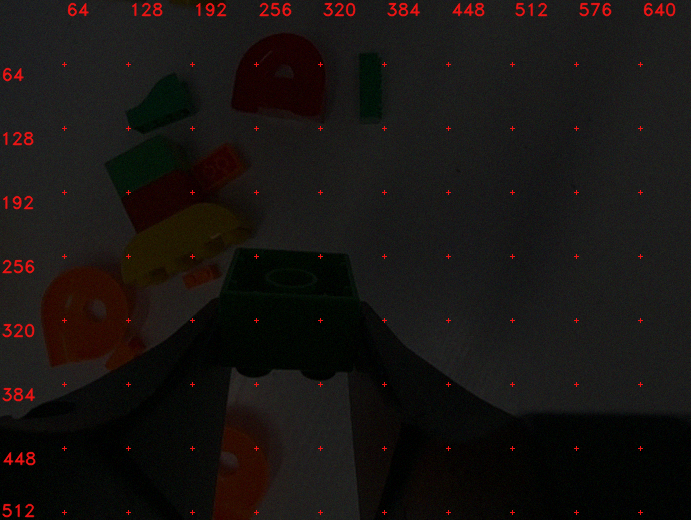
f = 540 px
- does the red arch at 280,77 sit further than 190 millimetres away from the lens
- yes
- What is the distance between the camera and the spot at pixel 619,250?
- 274 millimetres
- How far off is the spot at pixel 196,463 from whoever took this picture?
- 101 millimetres
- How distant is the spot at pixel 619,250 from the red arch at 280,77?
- 190 millimetres
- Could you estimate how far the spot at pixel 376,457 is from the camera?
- 86 millimetres
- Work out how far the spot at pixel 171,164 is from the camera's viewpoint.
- 249 millimetres
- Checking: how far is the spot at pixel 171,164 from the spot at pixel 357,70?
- 107 millimetres
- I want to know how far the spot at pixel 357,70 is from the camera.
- 275 millimetres
